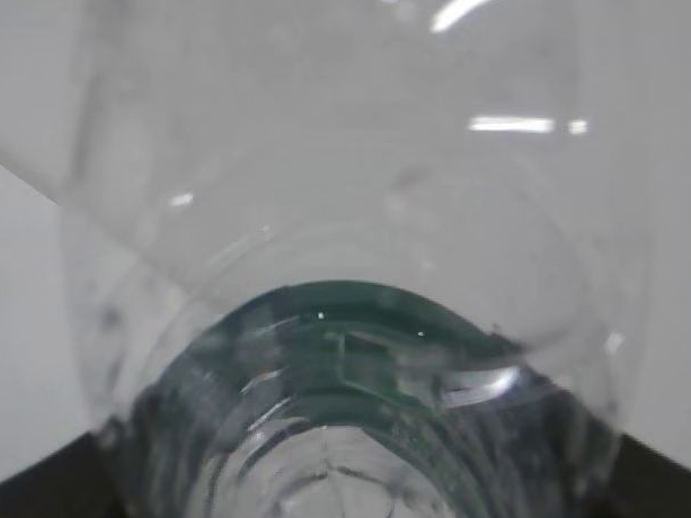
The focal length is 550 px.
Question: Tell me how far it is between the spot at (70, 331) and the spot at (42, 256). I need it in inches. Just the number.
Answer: 3.2

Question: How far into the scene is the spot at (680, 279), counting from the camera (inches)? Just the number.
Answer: 16.0

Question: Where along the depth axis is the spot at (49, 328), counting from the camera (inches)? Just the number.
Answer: 14.2

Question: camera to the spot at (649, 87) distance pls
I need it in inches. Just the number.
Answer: 14.7

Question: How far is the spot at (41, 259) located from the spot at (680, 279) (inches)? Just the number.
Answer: 18.4

